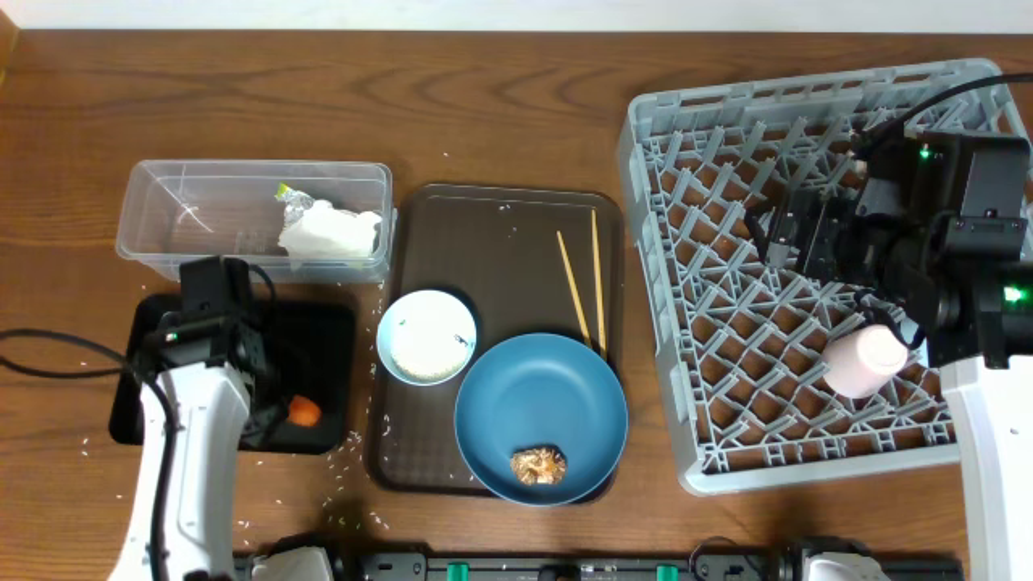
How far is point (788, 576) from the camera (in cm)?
70.1
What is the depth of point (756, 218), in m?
0.666
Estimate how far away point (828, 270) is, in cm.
59.9
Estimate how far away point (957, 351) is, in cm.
44.1
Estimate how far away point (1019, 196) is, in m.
0.467
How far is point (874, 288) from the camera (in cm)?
56.4
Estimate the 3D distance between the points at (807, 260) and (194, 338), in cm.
48.5
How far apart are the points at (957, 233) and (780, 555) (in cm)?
38.1
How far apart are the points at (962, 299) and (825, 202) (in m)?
0.162
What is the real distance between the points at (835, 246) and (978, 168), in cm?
14.1
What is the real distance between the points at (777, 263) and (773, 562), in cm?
30.7
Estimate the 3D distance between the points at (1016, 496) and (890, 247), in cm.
20.7
